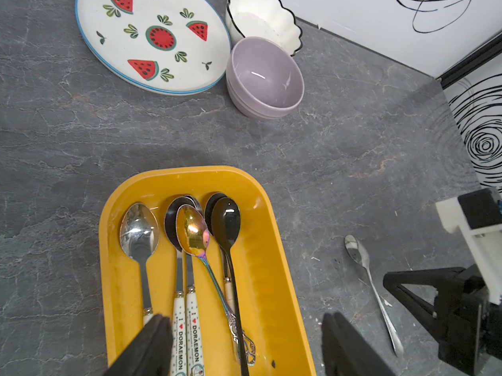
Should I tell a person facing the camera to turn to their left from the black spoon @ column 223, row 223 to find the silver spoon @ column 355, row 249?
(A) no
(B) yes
B
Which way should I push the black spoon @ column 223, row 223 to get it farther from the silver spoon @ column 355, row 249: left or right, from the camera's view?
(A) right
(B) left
B
